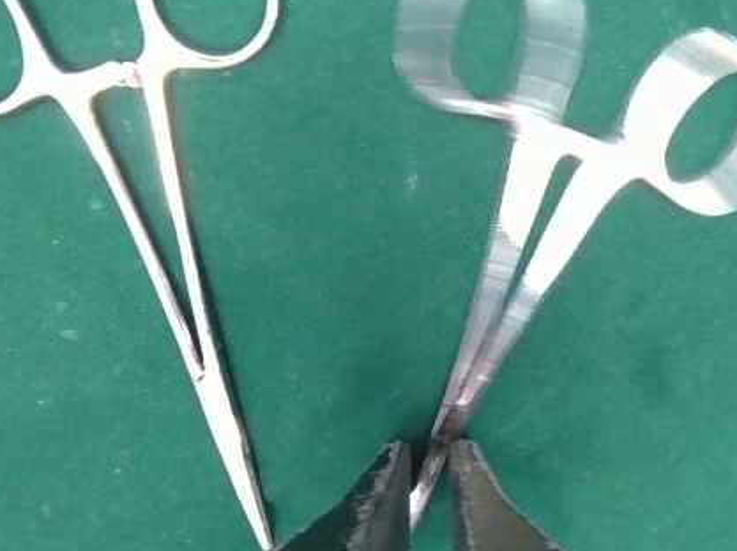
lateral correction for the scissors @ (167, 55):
left
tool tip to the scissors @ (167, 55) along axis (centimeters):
3.4
